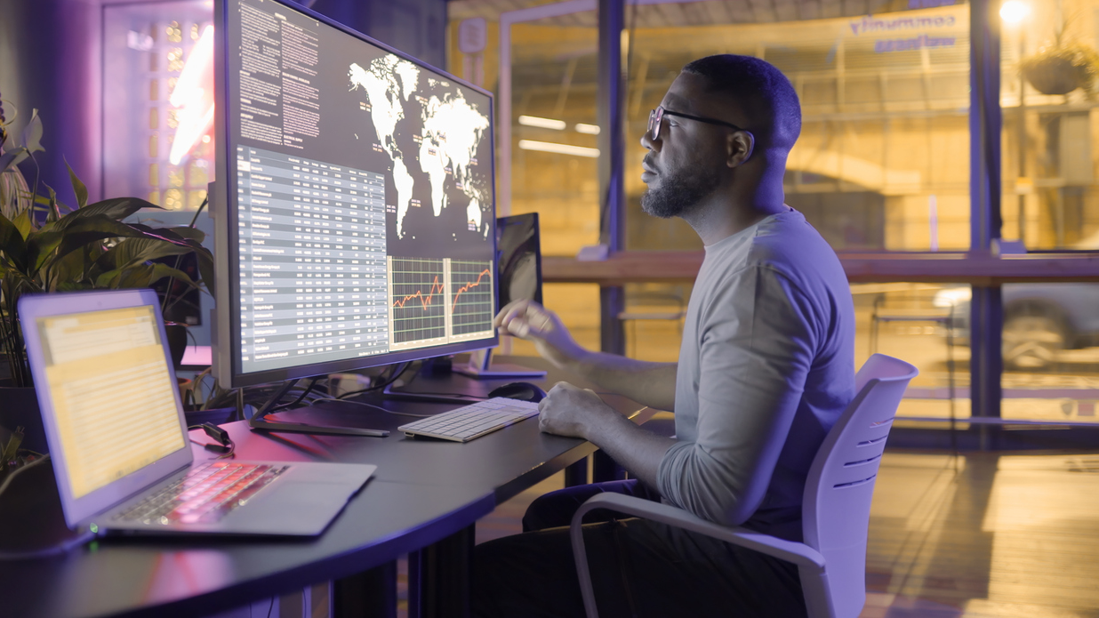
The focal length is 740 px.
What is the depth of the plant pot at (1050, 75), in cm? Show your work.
Endpoints: (1021, 72), (1079, 72)
Real span ≈ 34.1 cm
Span in the image = 1079 - 1021 = 58 px
Depth = focal length · real span / span in the image = 740 · 34.1 / 58 = 435.1 cm
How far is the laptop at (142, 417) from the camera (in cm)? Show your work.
Endpoints: (52, 466), (376, 466)
Real span ≈ 32.1 cm
Span in the image = 376 - 52 = 324 px
Depth = focal length · real span / span in the image = 740 · 32.1 / 324 = 73.3 cm
